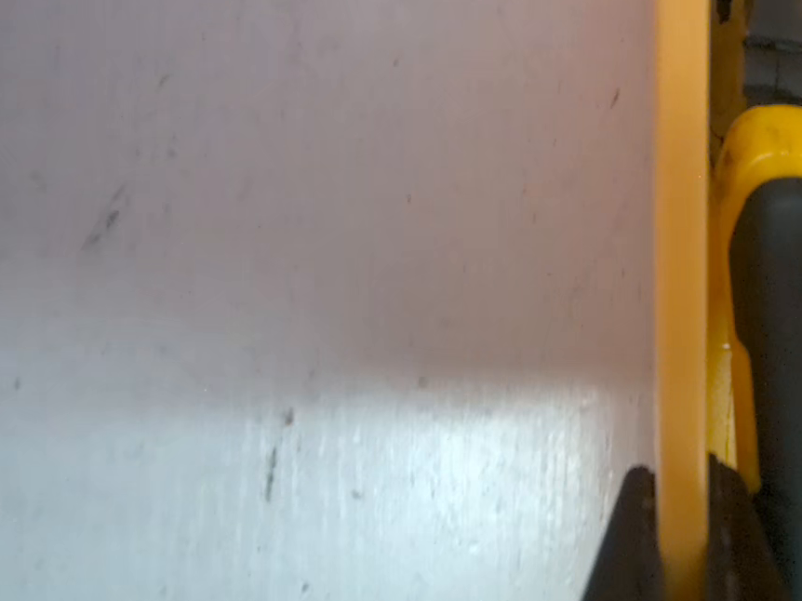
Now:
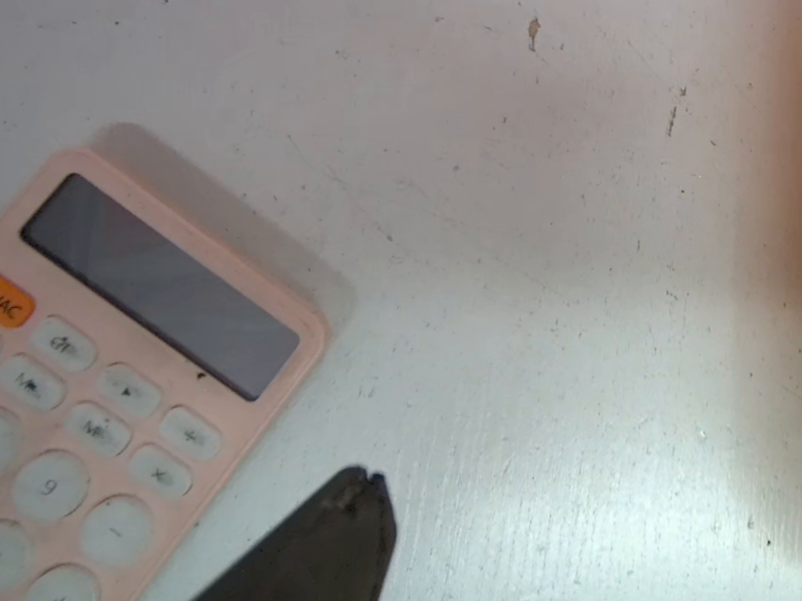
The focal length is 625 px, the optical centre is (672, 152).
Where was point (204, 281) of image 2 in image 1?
out of view
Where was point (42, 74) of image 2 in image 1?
out of view
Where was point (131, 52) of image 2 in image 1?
out of view
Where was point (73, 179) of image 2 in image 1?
out of view
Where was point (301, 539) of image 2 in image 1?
on the gripper
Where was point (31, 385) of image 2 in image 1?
out of view
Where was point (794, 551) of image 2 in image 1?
out of view
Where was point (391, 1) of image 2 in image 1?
out of view
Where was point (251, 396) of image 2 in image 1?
out of view
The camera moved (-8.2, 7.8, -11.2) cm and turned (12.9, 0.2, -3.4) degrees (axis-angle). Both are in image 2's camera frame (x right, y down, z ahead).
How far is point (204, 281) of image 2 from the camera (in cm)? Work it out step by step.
Match in image 1: out of view, so can't triangulate
Depth ≈ 17.3 cm
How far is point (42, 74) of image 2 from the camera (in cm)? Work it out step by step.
Match in image 1: out of view, so can't triangulate
Depth ≈ 18.3 cm
